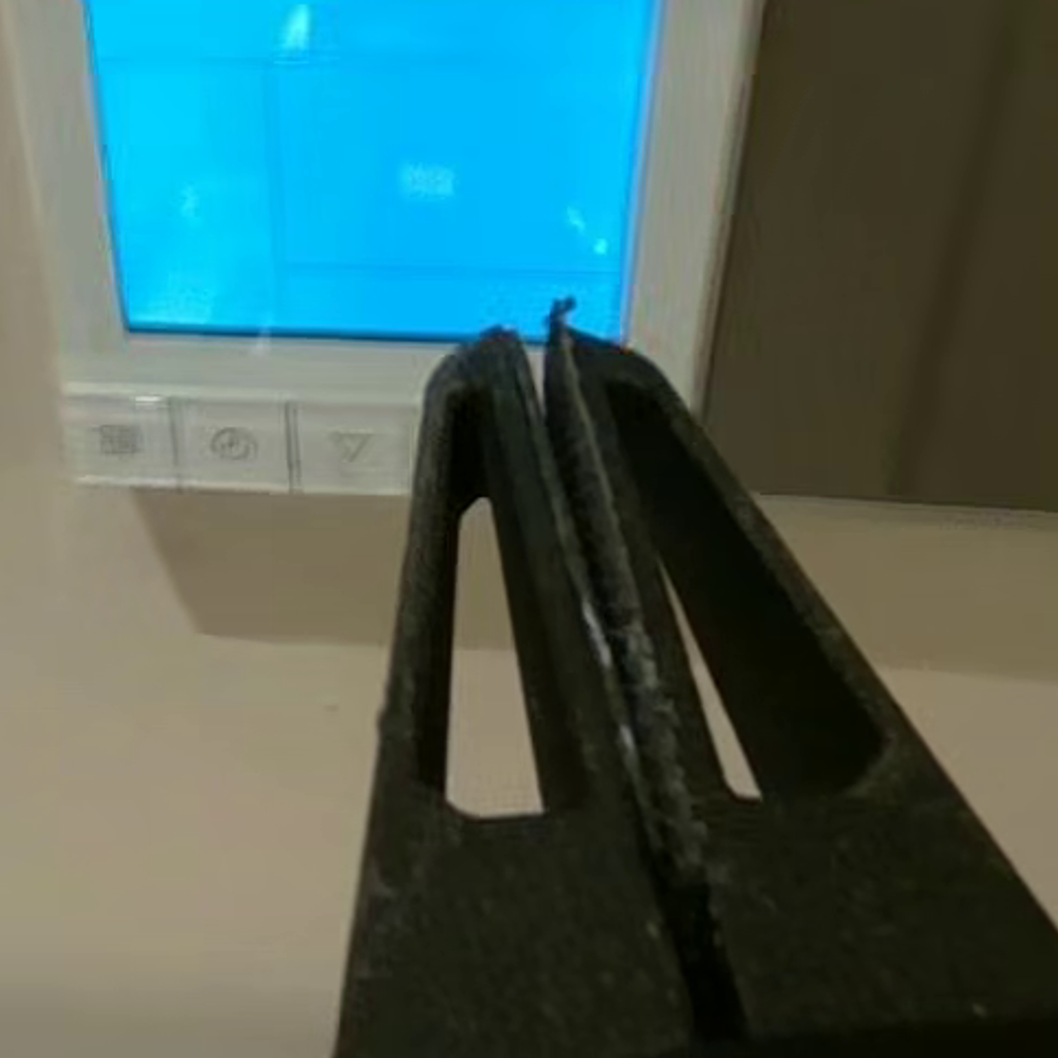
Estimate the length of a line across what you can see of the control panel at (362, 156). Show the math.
Physical span ~ 8.1 cm
Opposite edges: (23, 154), (735, 159)
Apparent span = sqrt((735 - 23)**2 + (159 - 154)**2) = 712 px
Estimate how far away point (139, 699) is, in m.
0.236
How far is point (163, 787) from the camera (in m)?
0.247
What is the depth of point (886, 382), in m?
0.174
